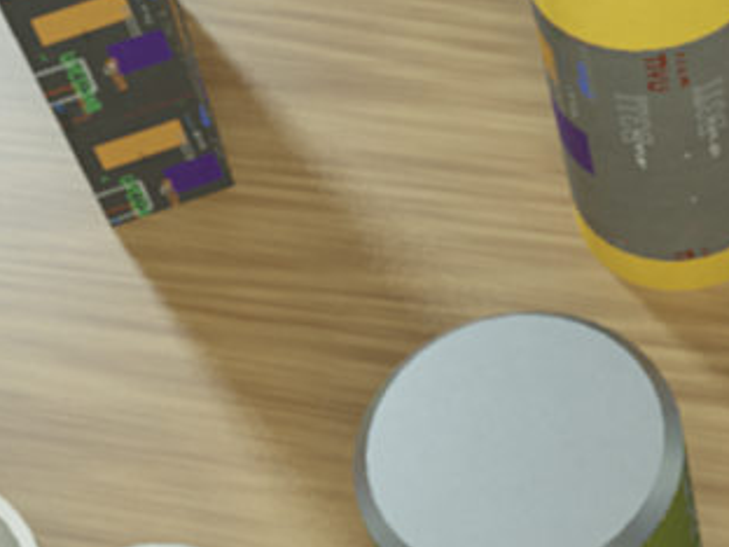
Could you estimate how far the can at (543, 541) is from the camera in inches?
18.5 inches.
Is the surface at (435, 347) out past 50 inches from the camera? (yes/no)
No.
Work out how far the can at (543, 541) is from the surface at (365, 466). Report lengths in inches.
1.8 inches.
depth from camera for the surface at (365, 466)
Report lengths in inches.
19.3 inches.
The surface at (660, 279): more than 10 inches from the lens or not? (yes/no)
Yes.
